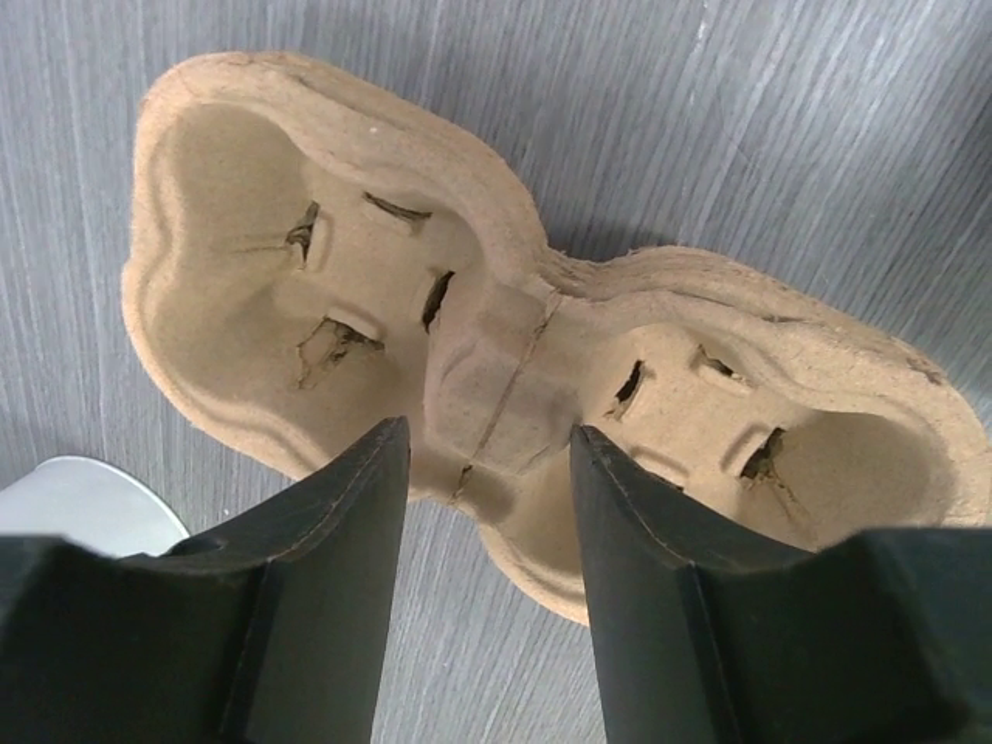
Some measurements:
The separation between the fingertips and the tan pulp carrier at (510,341) measures 2.7cm.
